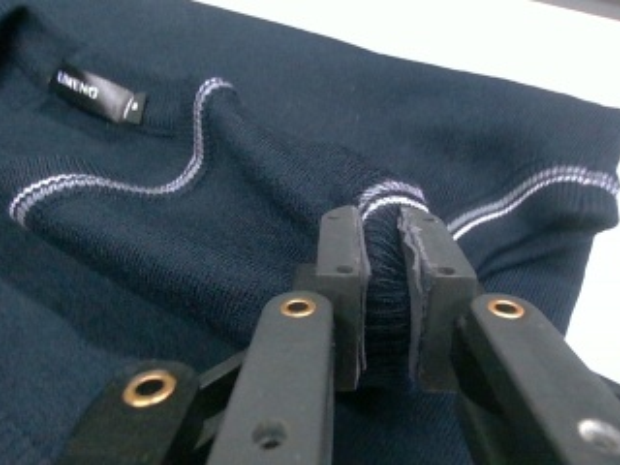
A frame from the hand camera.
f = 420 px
Could you estimate how much farther the point at 502,142 is from the camera than the point at 26,442? (Unit: inches) Round it. 3 inches
Which is closest to the camera between the point at 254,353 and the point at 495,123? the point at 254,353
Compared with the point at 514,185, is the label at 97,93 closer to the camera? (yes/no) no
Which is the more distant of the point at 142,247 and the point at 543,355? the point at 142,247
